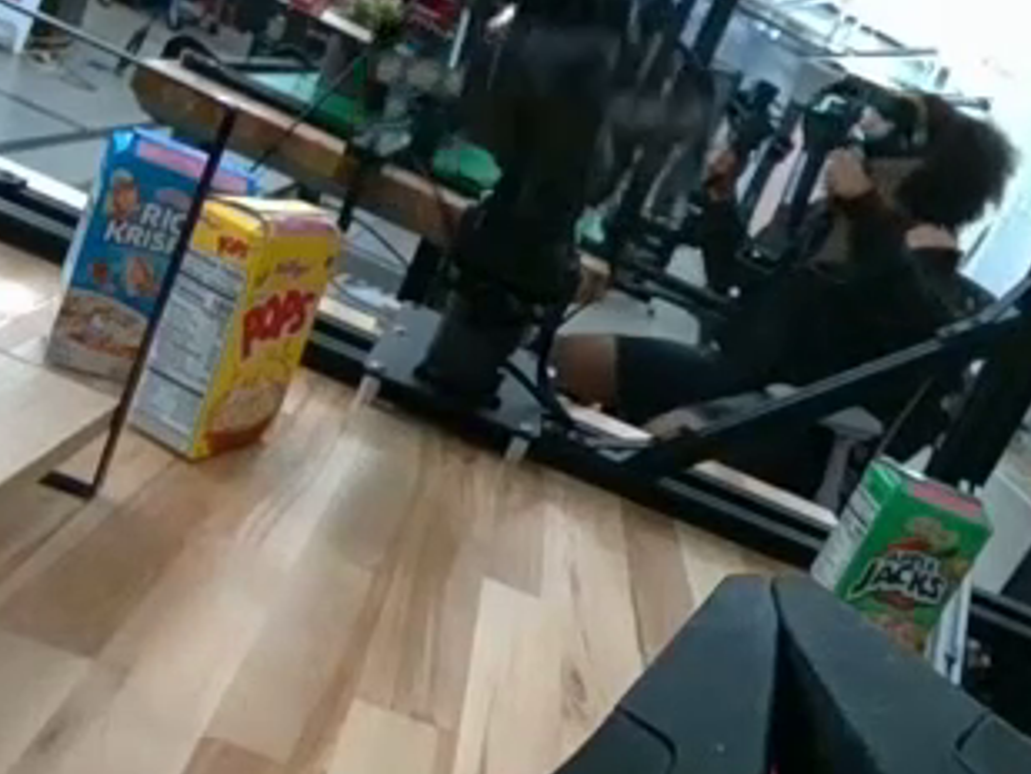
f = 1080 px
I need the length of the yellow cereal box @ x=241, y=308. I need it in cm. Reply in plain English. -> The real-world length of the yellow cereal box @ x=241, y=308 comes to approximately 13.4cm.
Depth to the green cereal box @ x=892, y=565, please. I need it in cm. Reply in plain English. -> In this image, the depth of the green cereal box @ x=892, y=565 is roughly 67.6cm.
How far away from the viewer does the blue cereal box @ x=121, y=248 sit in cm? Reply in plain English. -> As far as I can tell, the blue cereal box @ x=121, y=248 is 55.3cm from the camera.
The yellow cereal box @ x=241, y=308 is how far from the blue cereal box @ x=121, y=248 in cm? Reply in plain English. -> From the blue cereal box @ x=121, y=248 to the yellow cereal box @ x=241, y=308 it is 8.6cm.
